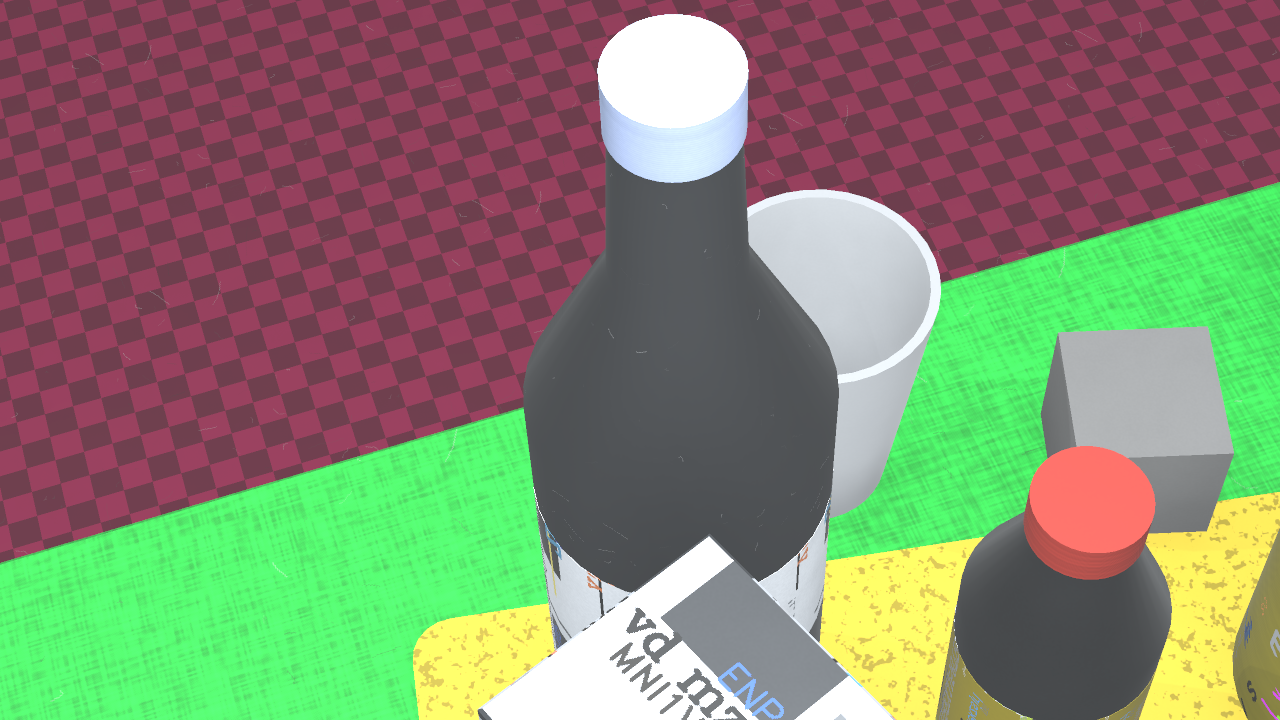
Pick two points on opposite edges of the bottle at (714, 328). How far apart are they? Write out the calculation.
Actual size ≈ 6.5 cm
Edge pixels: (542, 333), (816, 326)
Apparent size = sqrt((816 - 542)^2 + (333 - 326)^2) = 274 px
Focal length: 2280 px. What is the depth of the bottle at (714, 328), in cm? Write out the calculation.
Distance from the camera = focal length * actual size / apparent size = 2280 * 6.5 / 274 = 54.1 cm
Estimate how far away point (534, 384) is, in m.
0.542
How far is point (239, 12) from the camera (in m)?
2.041
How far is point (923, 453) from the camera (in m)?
0.759
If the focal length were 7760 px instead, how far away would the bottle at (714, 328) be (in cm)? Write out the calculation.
Distance from the camera = focal length * actual size / apparent size = 7760 * 6.5 / 274 = 184.1 cm
